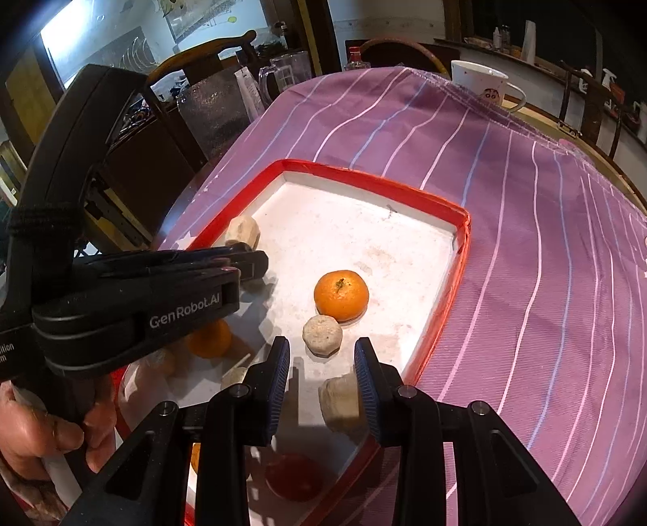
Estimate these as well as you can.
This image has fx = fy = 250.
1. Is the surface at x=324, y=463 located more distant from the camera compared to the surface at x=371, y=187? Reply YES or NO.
NO
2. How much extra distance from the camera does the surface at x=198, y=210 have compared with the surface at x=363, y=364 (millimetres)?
177 millimetres
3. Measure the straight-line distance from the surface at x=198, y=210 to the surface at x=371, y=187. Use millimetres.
209 millimetres
